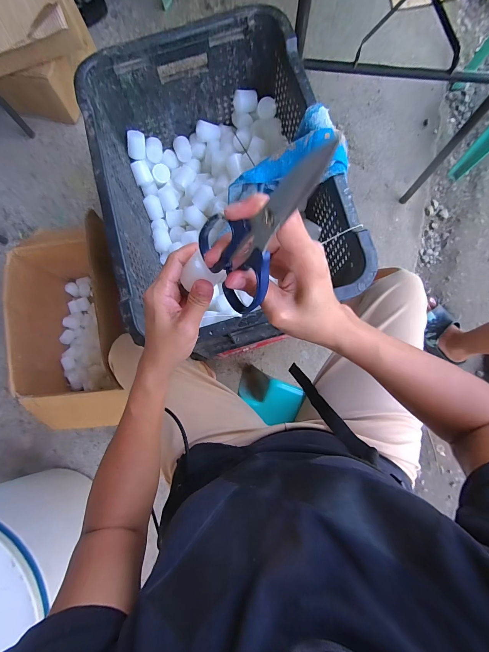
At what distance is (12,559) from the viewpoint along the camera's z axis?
1.803ft

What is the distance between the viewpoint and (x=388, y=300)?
51.5cm

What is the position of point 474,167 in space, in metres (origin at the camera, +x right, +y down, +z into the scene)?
(0.844, -0.577, 1.090)

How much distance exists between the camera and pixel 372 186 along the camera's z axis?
1.102 metres

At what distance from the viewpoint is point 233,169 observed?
0.611 m

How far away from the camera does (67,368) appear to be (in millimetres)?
904

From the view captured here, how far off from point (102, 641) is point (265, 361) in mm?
840

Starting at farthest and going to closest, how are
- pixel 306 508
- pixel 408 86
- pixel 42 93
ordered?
pixel 408 86 → pixel 42 93 → pixel 306 508

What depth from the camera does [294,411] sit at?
0.560 metres

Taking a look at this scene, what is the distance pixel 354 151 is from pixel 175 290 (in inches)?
45.14

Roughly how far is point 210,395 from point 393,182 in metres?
1.088

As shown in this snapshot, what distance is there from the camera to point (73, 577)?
0.248 meters

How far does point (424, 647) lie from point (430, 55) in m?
1.717

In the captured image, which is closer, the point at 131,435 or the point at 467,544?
the point at 467,544

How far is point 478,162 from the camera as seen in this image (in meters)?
1.074

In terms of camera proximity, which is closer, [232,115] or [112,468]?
[112,468]

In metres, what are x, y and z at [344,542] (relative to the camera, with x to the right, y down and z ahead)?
(0.068, 0.150, 0.191)

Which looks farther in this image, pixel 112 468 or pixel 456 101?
pixel 456 101

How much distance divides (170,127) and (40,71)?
0.746 m

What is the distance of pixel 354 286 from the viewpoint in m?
0.402

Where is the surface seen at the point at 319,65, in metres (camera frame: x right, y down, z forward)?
(0.169, -0.592, 0.678)

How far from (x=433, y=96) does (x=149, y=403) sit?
61.85 inches

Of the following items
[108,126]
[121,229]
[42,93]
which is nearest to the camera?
[121,229]
